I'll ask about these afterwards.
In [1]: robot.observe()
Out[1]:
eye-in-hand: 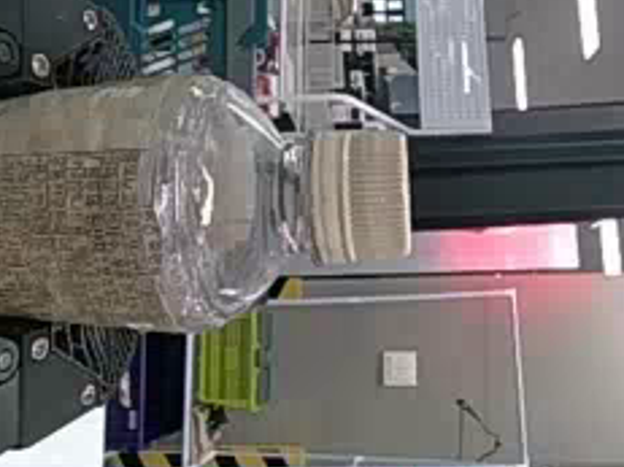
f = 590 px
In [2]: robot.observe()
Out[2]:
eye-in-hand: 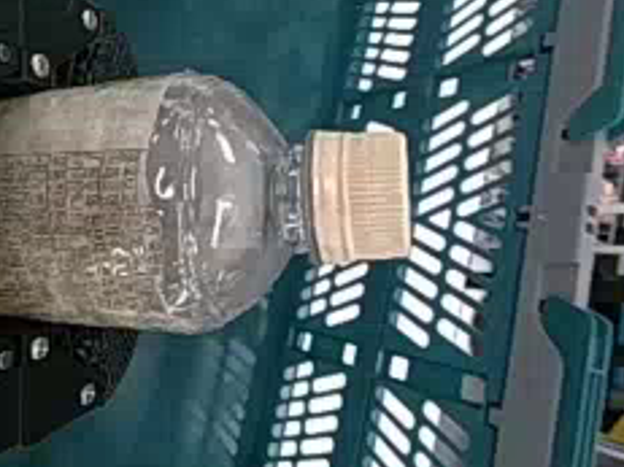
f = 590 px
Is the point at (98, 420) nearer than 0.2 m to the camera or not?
No.
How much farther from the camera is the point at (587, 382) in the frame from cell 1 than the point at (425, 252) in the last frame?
1.78 m.
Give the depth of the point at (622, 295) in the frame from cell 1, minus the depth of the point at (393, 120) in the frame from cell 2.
1.74 m.
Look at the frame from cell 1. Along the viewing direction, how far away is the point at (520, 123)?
1.61 m.
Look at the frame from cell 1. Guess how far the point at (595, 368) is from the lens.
2.12 m.
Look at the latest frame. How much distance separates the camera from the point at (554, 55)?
0.29 m.
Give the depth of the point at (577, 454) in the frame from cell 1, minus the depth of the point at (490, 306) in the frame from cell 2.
1.81 m.
